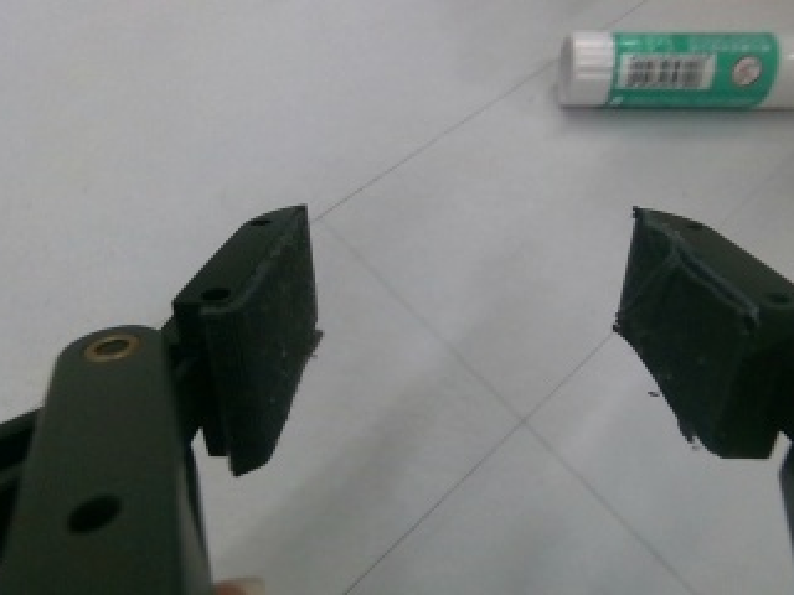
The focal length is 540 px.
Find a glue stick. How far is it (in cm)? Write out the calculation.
Position in the image: (735, 70)
Edges: (705, 33), (705, 107)
Size in the image = 107 - 33 = 74 px
True size ≈ 2.5 cm
Depth = focal length * true size / size in the image = 540 * 2.5 / 74 = 18.2 cm
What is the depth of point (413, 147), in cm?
19.4
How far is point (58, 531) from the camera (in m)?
0.049
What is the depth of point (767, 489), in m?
0.137
